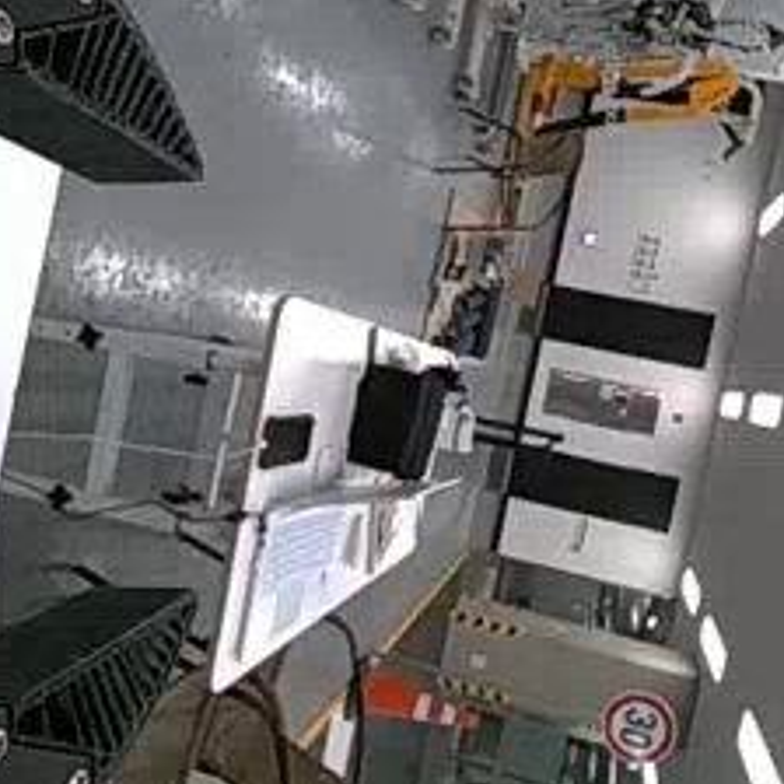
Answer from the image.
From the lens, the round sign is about 15 ft away.
